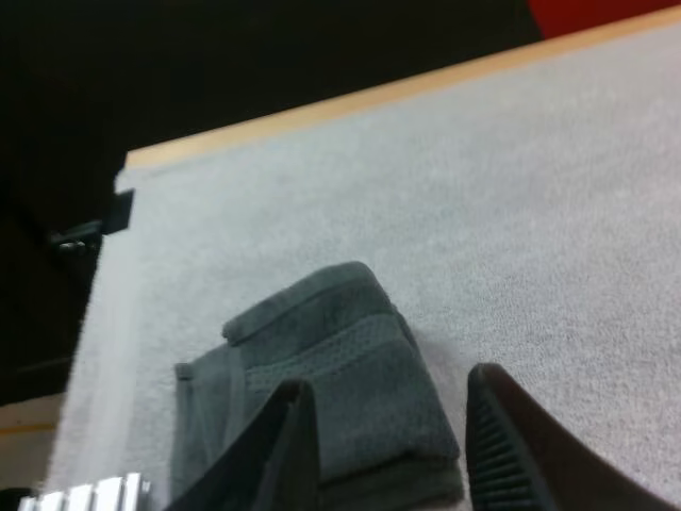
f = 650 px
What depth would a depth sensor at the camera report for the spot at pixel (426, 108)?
Depth: 0.640 m.
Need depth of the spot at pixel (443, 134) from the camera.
The depth is 0.597 m.
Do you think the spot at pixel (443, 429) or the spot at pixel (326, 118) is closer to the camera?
Closer: the spot at pixel (443, 429)
